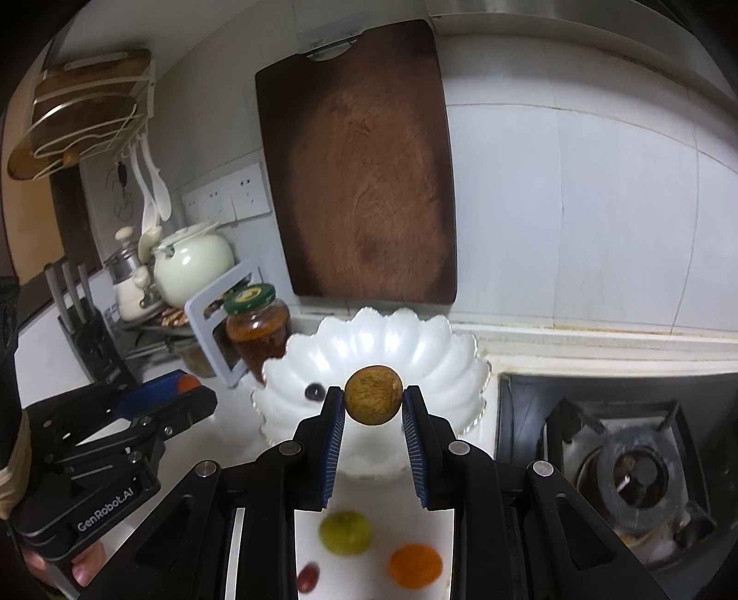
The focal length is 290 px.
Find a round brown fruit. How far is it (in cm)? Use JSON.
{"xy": [373, 394], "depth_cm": 11.5}
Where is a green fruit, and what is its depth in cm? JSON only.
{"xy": [346, 531], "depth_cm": 18.7}
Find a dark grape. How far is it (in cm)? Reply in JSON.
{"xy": [314, 392], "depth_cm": 36.6}
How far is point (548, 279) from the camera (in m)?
0.341
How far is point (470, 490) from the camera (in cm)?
5.6
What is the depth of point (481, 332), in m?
0.409
